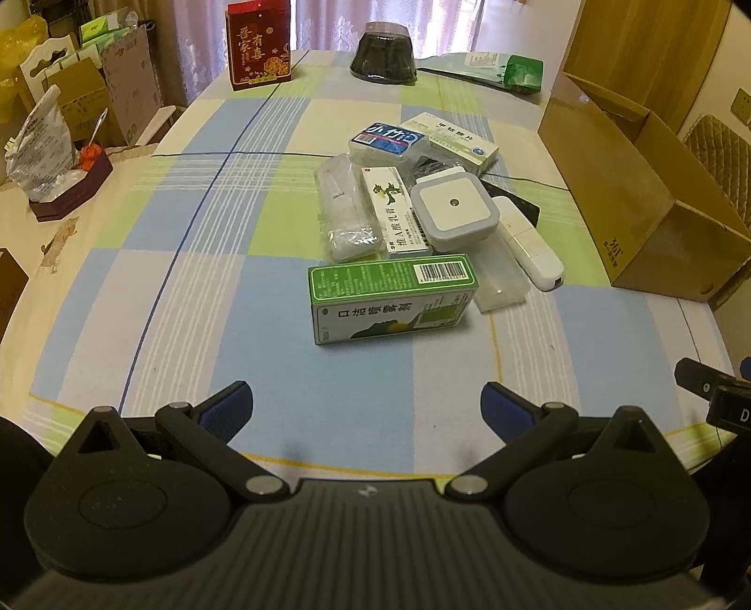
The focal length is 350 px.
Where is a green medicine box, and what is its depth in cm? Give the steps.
Pixel: (392, 298)
Endpoints: (310, 306), (478, 288)
Span in the image = sqrt((478 - 310)**2 + (306 - 288)**2) = 169 px
Real span ~ 11.3 cm
Depth = focal length * real span / span in the image = 350 * 11.3 / 169 = 23.4 cm
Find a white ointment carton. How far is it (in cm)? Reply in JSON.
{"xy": [392, 211], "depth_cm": 30.9}
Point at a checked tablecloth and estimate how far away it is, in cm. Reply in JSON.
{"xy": [141, 282], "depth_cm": 27.3}
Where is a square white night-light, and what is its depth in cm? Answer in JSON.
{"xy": [453, 209], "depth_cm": 27.4}
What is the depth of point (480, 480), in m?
0.061
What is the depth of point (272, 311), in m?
0.271
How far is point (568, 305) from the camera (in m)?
0.299
